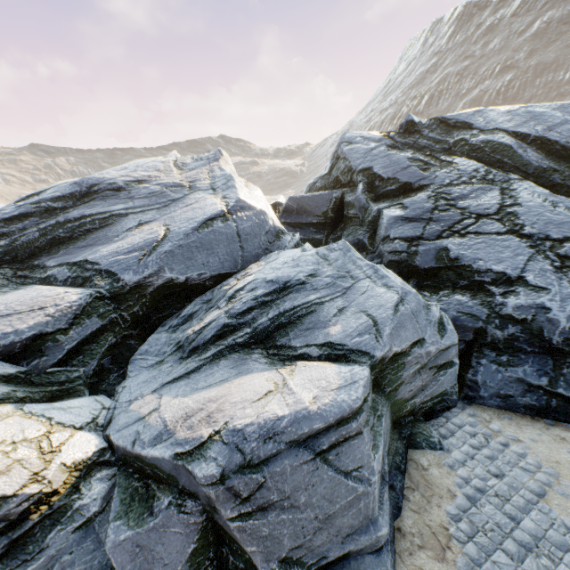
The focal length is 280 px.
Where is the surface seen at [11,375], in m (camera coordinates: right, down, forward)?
(-5.20, 1.71, 5.41)

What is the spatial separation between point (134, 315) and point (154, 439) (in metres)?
4.22

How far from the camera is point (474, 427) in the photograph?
5.96 meters

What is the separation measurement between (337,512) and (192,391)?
2876 mm

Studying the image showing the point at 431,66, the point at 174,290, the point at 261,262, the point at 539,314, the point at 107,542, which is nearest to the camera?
the point at 107,542

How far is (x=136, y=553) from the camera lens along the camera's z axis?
370cm

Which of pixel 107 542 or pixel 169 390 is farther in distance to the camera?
pixel 169 390

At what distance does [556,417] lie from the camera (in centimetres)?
591

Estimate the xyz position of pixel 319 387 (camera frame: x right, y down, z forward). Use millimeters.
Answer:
(508, 1523, 4219)

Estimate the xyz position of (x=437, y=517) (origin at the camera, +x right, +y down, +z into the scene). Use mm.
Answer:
(2410, 3660, 4496)

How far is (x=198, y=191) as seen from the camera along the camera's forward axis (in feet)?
35.1

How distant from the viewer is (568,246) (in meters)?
6.54

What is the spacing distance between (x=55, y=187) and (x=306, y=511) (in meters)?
14.9

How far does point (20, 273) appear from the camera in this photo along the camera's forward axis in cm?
914

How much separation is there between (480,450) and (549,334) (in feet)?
9.13

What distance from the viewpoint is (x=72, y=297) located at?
627 centimetres

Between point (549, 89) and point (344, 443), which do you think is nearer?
point (344, 443)

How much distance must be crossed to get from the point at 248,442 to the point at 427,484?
350 cm

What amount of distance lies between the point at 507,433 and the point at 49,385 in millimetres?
9399

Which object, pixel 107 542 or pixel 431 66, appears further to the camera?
pixel 431 66

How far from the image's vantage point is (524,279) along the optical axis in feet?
20.8

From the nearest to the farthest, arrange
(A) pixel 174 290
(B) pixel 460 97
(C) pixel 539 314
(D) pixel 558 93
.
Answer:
1. (C) pixel 539 314
2. (A) pixel 174 290
3. (D) pixel 558 93
4. (B) pixel 460 97

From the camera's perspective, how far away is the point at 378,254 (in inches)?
364
